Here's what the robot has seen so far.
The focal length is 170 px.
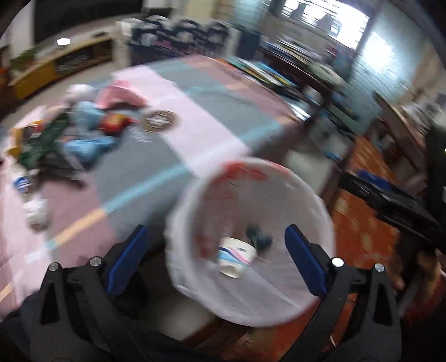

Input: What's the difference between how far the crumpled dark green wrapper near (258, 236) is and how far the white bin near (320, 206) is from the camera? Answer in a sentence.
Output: Compared with the white bin near (320, 206), the crumpled dark green wrapper near (258, 236) is farther from the lens by 12.5 centimetres.
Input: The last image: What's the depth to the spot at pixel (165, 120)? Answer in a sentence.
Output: Seen from the camera, the spot at pixel (165, 120) lies at a depth of 33.9 centimetres.
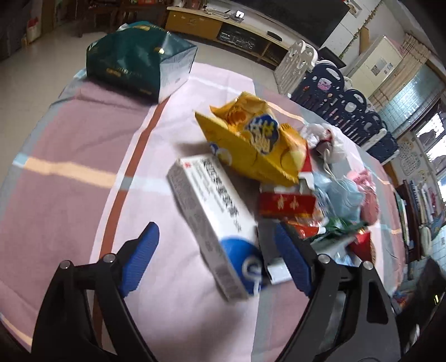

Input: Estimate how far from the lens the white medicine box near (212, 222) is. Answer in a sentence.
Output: Relative to the camera, the white medicine box near (212, 222) sits at a depth of 12.9 centimetres.
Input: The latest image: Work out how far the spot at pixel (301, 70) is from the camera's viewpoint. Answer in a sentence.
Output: The camera sees the spot at pixel (301, 70) at a depth of 108.5 centimetres.
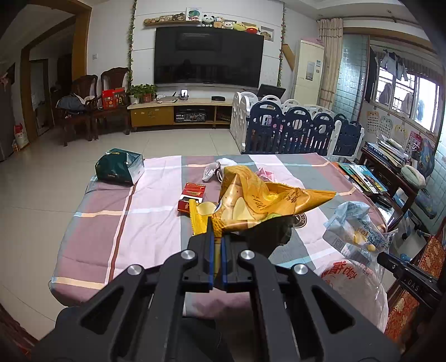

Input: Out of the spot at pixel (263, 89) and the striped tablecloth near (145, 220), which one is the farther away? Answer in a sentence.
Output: Measured from the camera, the farther of the spot at pixel (263, 89) and the striped tablecloth near (145, 220) is the spot at pixel (263, 89).
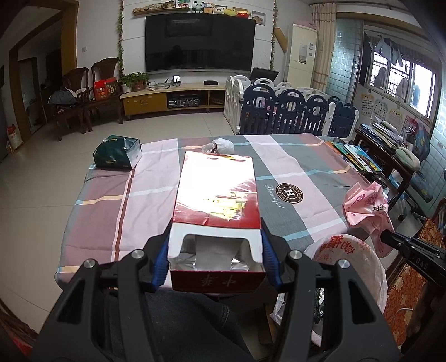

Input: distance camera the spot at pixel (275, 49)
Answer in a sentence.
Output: The range from the camera to the spot at pixel (275, 49) is 221.8 centimetres.
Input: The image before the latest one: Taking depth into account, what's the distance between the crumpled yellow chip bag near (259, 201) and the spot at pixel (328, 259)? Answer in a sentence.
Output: As the crow flies, the crumpled yellow chip bag near (259, 201) to the spot at pixel (328, 259) is 34.5 centimetres.
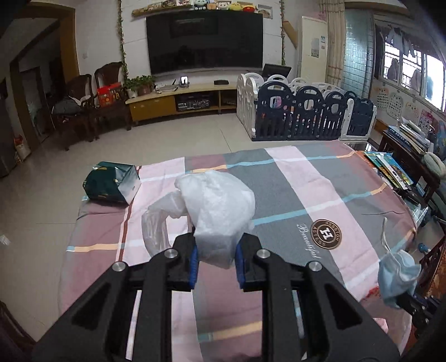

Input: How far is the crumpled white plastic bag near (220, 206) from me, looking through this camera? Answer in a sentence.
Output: From the viewpoint of this photo, the crumpled white plastic bag near (220, 206) is 9.3 centimetres away.
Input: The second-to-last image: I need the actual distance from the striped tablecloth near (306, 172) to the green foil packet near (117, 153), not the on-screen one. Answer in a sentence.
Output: The striped tablecloth near (306, 172) and the green foil packet near (117, 153) are 62.4 centimetres apart.
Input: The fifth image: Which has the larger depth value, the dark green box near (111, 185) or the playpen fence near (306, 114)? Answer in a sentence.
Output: Of the dark green box near (111, 185) and the playpen fence near (306, 114), the camera is farther from the playpen fence.
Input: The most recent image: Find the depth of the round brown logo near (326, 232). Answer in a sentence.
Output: By my estimate, the round brown logo near (326, 232) is 30.8 centimetres from the camera.
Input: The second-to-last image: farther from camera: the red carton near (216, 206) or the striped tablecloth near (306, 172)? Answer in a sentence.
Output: Comparing how far the red carton near (216, 206) and the striped tablecloth near (306, 172) are from the camera, the farther is the striped tablecloth.
